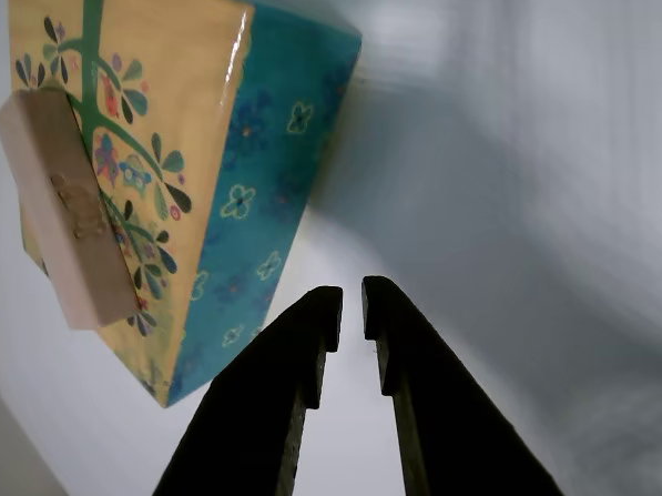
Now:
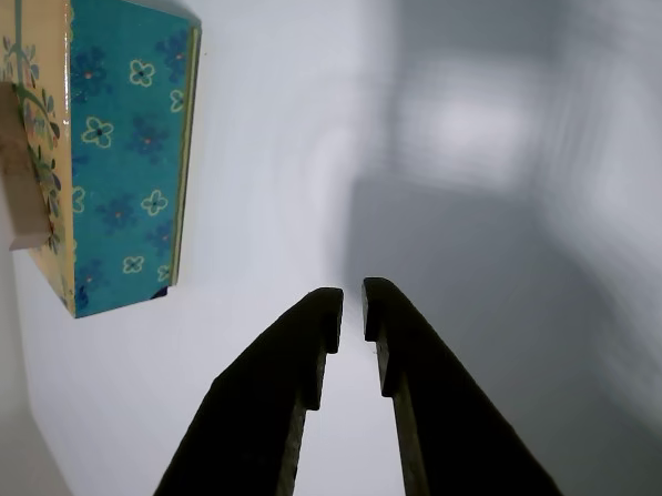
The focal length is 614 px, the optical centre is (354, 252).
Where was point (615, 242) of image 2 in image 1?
out of view
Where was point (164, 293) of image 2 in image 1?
hidden
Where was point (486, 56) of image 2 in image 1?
out of view
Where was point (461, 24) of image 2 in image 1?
out of view
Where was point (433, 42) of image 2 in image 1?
out of view
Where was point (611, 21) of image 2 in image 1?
out of view
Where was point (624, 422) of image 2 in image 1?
out of view
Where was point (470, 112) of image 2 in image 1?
out of view
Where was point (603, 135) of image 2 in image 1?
out of view
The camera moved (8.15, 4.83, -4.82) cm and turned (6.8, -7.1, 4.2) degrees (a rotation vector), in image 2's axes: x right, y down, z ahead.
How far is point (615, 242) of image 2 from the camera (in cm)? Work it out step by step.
Same point in image 1: out of view, so can't triangulate
Estimated depth: about 13.9 cm
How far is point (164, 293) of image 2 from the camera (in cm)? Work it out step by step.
Same point in image 1: hidden, so can't triangulate
Estimated depth: about 26.2 cm
